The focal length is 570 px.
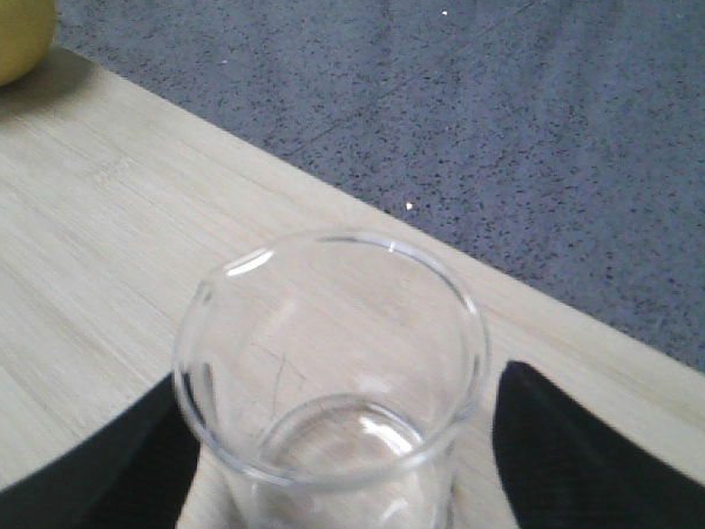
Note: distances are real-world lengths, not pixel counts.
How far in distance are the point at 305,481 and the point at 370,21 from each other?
12.74 inches

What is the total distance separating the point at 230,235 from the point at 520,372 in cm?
11.8

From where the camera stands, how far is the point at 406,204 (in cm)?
23.4

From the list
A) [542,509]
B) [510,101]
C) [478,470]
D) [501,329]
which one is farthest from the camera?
[510,101]

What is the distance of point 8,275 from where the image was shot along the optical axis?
0.19 m

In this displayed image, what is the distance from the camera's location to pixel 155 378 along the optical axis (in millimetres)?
157

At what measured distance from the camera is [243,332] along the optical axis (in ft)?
0.43

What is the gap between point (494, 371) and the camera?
0.507 ft

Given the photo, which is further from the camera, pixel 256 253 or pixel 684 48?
pixel 684 48

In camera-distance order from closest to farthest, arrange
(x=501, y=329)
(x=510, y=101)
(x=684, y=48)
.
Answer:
(x=501, y=329) → (x=510, y=101) → (x=684, y=48)

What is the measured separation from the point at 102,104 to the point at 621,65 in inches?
10.62

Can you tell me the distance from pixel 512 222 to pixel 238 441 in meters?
0.14

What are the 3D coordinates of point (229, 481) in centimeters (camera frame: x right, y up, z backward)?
(-2.8, -5.0, -13.6)

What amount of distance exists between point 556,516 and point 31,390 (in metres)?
0.13

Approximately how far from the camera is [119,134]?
0.24 metres

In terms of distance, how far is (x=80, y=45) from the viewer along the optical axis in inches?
13.62

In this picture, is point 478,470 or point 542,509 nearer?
point 542,509

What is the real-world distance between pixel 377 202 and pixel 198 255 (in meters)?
0.08

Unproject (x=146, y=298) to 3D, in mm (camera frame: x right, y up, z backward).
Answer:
(-63, -10, -177)

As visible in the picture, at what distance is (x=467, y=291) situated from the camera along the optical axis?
172mm

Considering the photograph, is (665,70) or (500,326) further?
(665,70)

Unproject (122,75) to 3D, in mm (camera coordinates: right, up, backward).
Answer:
(-127, 104, -318)

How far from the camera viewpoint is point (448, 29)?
1.159 feet
